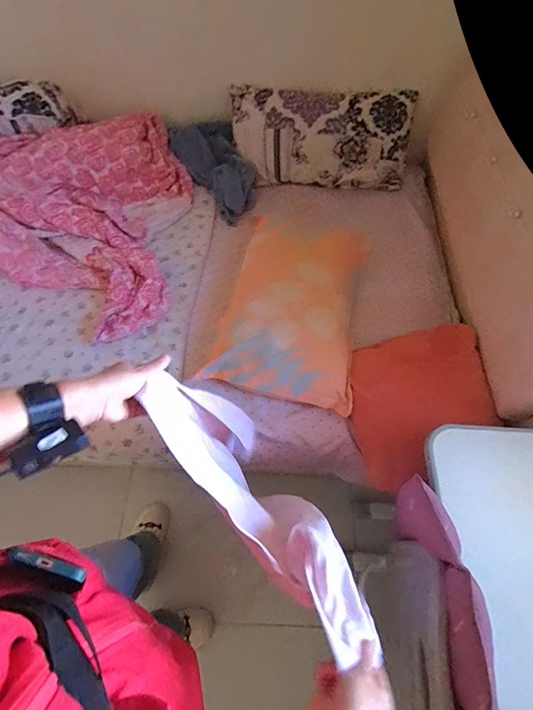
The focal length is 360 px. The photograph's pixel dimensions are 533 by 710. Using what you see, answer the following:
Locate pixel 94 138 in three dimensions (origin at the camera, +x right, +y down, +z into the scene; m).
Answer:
(-0.539, -0.681, 1.141)

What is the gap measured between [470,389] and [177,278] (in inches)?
34.05

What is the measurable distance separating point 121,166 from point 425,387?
3.786 ft

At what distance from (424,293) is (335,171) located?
0.543 meters

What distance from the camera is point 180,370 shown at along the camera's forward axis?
37.89 inches

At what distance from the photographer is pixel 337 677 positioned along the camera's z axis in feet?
1.257

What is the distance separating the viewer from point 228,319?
1.006m

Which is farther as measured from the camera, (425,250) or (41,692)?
(425,250)

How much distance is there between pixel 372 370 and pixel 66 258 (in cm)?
93.3

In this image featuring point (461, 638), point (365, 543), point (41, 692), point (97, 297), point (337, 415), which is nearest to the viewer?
point (41, 692)

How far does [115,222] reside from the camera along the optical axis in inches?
43.52

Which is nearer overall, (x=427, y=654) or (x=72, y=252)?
(x=427, y=654)

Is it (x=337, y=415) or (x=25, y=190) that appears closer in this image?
(x=337, y=415)

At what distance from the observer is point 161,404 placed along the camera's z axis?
50.8cm

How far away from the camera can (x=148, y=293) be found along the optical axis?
104.2 cm

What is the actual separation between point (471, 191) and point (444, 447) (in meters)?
0.740

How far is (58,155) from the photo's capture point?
44.26 inches

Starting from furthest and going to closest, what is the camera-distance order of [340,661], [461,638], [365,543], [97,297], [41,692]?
[365,543] → [97,297] → [461,638] → [340,661] → [41,692]

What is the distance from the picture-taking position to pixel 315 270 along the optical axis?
1096 millimetres

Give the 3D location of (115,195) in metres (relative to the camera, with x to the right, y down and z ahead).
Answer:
(-0.508, -0.537, 1.221)

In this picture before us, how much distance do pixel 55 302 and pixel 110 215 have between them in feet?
1.008

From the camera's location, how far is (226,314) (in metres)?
1.022

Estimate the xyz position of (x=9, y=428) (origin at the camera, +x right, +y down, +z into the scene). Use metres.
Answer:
(-0.262, 0.075, 0.370)
